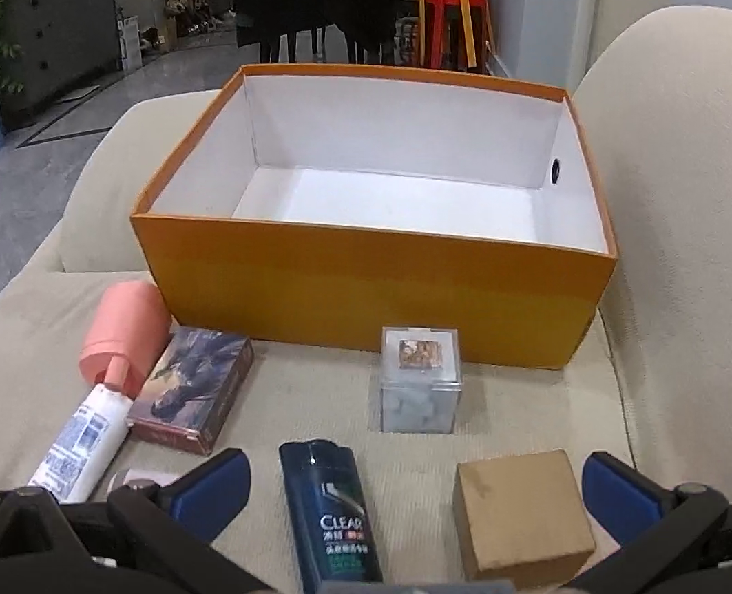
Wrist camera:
Depth estimate for the surface at (111, 188), please. (in cm) Format: JSON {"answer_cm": 54.3}
Depth estimate for the pink bottle seen at (127, 330), please. (in cm) Format: JSON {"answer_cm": 32.7}
Depth estimate for the dark blue shampoo bottle seen at (330, 516), please. (in cm) Format: JSON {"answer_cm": 24.3}
Depth estimate for the picture-printed card box seen at (193, 389), please. (in cm) Format: JSON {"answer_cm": 32.1}
Depth estimate for the white tube seen at (82, 440), please. (in cm) Format: JSON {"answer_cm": 29.1}
Depth estimate for the empty orange box seen at (372, 303), please. (in cm) Format: JSON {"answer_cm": 33.3}
How far off is the brown cube seen at (523, 516) from whoever took this picture (cm)? Format: JSON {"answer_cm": 22.3}
